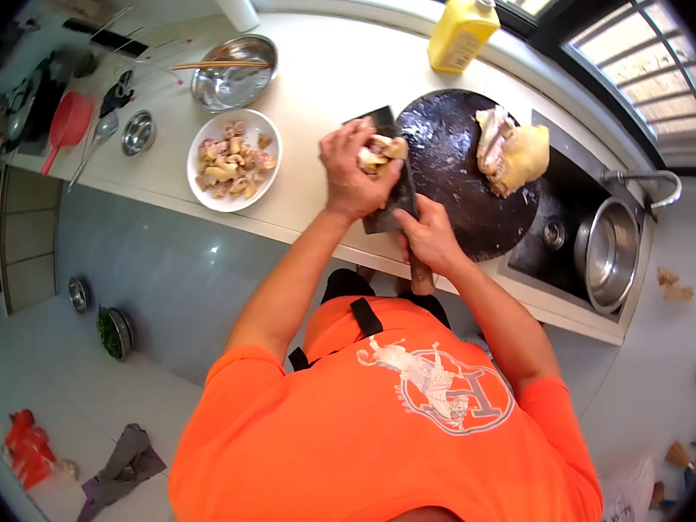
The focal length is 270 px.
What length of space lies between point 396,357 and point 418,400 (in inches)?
2.42

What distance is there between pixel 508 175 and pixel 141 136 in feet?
3.12

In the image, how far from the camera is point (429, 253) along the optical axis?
36.5cm

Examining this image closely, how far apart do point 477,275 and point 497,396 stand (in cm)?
17.2

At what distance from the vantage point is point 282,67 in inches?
19.75

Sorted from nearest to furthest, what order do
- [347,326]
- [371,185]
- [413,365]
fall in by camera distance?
[413,365]
[371,185]
[347,326]

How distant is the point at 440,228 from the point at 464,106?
30.9cm

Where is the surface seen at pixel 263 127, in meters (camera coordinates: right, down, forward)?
(-0.179, -0.288, 0.501)

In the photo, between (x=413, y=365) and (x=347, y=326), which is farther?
(x=347, y=326)

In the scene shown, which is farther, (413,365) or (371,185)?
(371,185)

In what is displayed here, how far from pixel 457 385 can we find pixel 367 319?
0.626 feet

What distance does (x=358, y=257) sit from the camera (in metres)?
0.55

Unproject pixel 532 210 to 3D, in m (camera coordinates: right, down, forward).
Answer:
(0.405, -0.112, 0.480)

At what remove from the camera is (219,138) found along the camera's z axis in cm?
50.0

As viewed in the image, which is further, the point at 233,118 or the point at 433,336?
the point at 233,118

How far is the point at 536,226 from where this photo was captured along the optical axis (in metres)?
0.72

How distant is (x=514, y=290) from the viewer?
55.7cm

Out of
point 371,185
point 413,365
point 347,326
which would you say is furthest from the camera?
point 347,326

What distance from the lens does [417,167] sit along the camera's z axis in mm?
478

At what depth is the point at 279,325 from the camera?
1.161 ft

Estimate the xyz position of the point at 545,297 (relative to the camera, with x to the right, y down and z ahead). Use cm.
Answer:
(51.9, 9.4, 55.6)

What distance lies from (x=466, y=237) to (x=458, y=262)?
172 millimetres

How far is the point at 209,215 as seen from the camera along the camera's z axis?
0.54 metres
